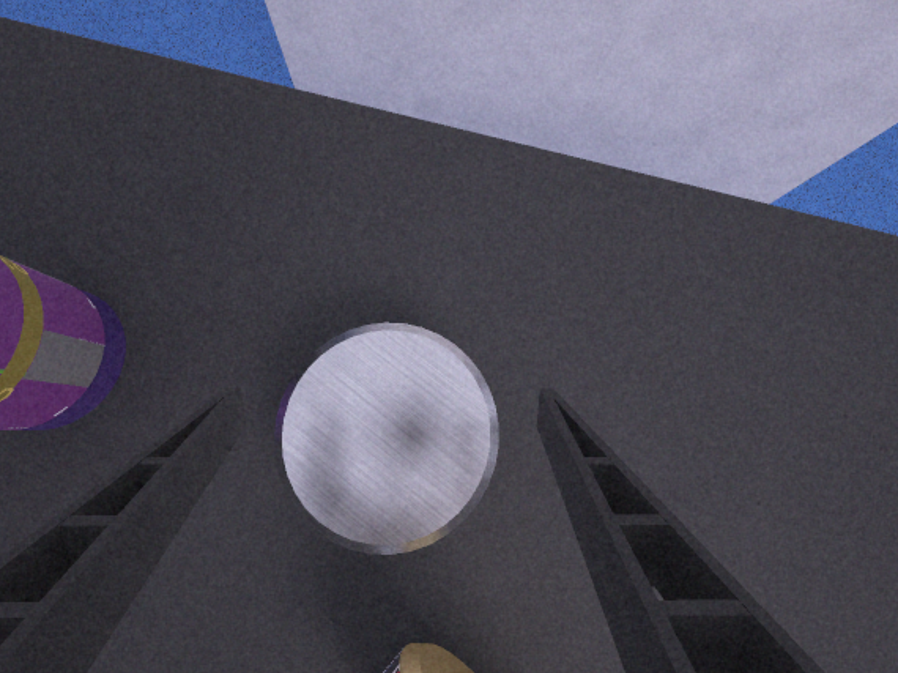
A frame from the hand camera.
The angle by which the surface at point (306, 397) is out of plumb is 90 degrees.
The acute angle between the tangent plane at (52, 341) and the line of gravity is 0 degrees.
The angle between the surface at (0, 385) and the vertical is 0 degrees.
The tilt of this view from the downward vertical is 12 degrees.
